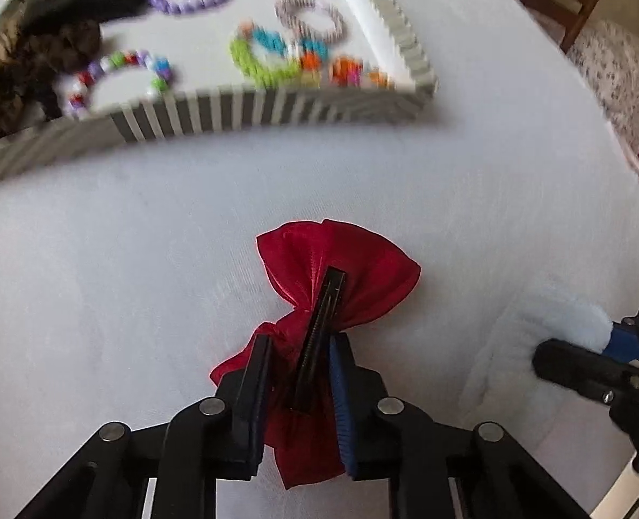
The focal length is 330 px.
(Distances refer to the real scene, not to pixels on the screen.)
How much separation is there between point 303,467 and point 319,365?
42 mm

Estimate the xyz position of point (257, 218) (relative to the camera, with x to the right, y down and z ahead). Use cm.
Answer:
(-3.2, -2.1, 16.6)

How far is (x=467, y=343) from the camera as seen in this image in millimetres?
176

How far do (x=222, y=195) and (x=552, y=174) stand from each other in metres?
0.281

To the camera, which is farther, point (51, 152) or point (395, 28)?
point (395, 28)

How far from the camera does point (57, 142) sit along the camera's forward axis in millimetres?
130

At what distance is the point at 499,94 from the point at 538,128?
0.178 feet

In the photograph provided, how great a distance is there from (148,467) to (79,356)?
0.330ft

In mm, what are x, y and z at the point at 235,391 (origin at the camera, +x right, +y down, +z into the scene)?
(-24, 38, 88)

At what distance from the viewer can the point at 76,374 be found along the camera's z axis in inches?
4.87

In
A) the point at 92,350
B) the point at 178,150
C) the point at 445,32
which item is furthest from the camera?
the point at 445,32

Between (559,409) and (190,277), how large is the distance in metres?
0.265

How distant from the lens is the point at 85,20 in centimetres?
16.0

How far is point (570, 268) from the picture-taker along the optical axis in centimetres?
21.7

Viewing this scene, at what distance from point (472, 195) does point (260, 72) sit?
162 millimetres

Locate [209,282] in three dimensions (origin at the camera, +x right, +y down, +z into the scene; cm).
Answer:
(-5.3, 1.1, 15.2)

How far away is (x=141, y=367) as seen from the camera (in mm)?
134

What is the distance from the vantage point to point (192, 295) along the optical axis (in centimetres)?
14.9

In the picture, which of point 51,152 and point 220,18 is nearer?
point 51,152

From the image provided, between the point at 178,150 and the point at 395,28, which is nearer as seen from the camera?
the point at 178,150

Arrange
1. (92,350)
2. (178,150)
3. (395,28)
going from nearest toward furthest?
(92,350) < (178,150) < (395,28)

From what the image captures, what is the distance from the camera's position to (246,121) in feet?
0.566

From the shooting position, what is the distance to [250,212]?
0.166 m
